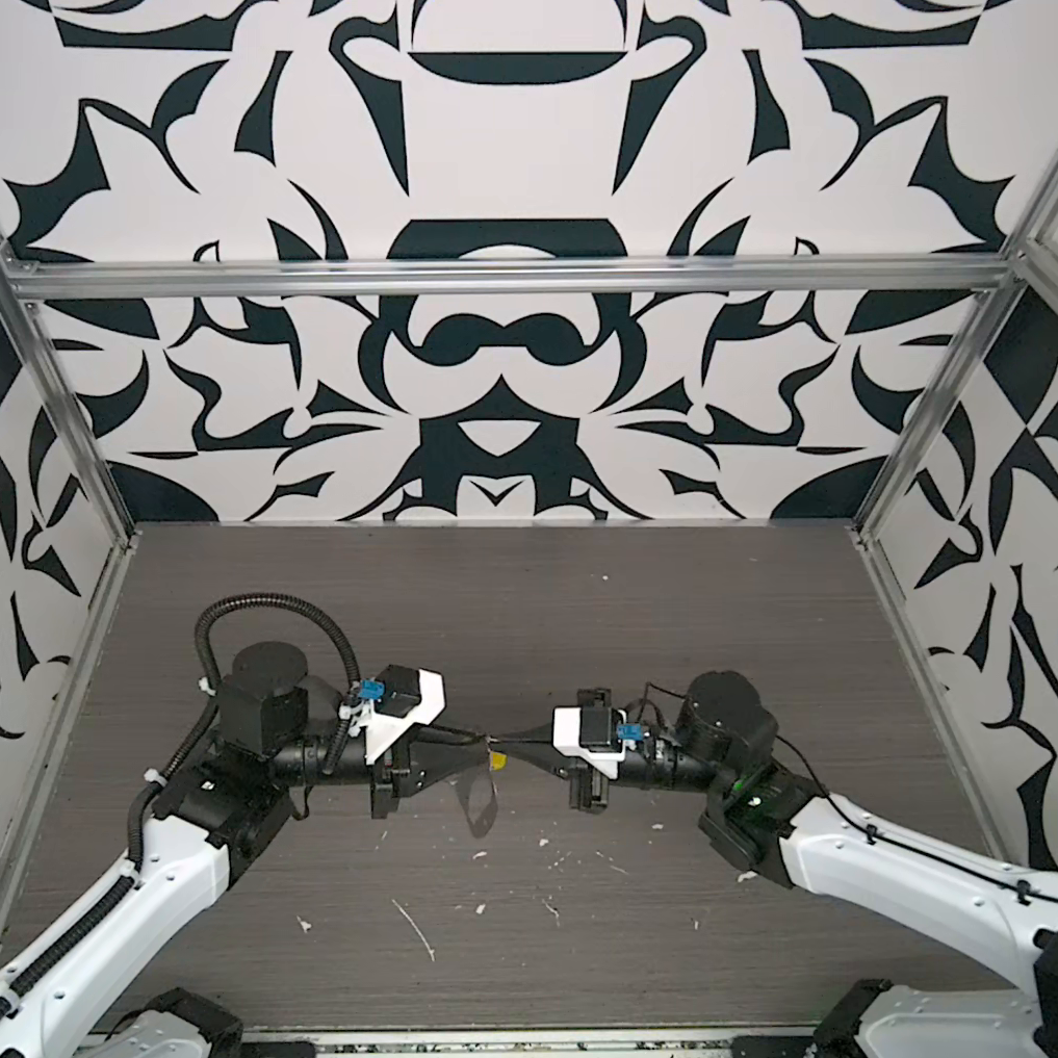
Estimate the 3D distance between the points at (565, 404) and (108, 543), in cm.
74.9
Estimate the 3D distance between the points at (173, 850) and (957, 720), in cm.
102.8
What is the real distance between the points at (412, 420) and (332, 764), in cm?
65.3
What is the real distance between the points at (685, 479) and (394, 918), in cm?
77.4
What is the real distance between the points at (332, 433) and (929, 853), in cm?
89.2
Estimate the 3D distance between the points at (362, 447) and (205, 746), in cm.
64.3
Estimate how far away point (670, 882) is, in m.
0.883
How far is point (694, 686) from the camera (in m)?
0.612
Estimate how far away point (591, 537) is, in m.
1.267
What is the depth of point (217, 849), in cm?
54.8
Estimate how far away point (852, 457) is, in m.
1.174
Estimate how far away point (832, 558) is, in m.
1.227
